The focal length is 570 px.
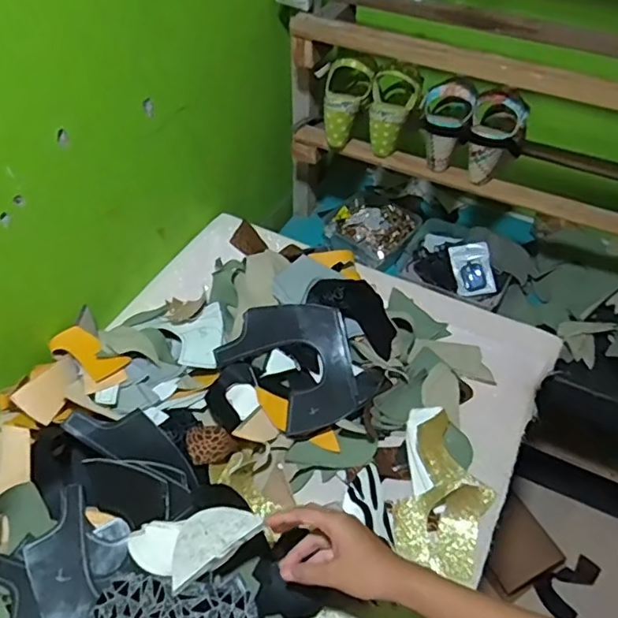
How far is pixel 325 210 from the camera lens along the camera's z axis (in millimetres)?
1275

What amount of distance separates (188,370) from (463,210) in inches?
32.39

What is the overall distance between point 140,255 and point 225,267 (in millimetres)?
139

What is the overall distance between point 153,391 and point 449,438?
1.286ft

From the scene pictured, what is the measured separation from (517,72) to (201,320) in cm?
56.5

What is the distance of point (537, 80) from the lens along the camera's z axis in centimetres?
78.6

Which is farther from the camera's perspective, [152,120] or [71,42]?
[152,120]

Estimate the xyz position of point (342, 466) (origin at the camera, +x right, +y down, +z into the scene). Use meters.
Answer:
(0.042, 0.198, 0.712)

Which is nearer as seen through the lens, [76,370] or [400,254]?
[76,370]

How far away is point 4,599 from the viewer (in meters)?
0.570

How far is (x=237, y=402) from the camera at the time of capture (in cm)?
73.0

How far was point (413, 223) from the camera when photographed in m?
1.143

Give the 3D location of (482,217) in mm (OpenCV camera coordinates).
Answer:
(397, -211, 1296)

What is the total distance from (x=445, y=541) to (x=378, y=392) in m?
0.193

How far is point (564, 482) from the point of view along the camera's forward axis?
1.510 meters

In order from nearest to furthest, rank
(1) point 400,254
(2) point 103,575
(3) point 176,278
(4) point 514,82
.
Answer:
(2) point 103,575 < (4) point 514,82 < (3) point 176,278 < (1) point 400,254

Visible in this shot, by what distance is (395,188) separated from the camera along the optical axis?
1.311m

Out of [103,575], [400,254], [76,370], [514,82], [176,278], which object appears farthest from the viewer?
[400,254]

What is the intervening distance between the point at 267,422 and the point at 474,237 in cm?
62.9

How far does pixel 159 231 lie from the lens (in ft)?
2.973

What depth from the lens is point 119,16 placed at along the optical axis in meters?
0.663

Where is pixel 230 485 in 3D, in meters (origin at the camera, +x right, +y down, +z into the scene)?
(-0.092, 0.206, 0.662)

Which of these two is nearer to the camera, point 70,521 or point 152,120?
point 70,521
